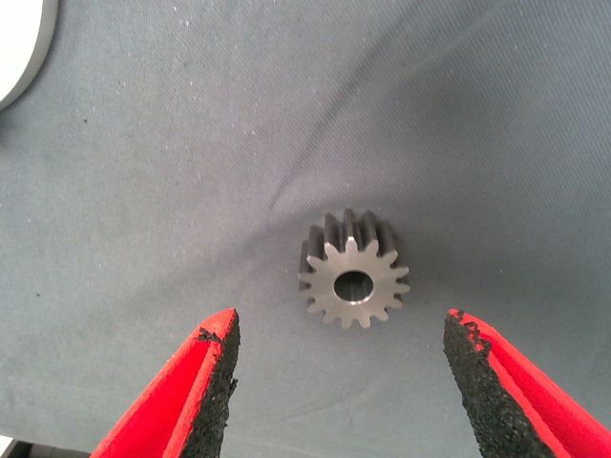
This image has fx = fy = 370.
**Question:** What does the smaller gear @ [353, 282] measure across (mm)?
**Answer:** Close to 40 millimeters.

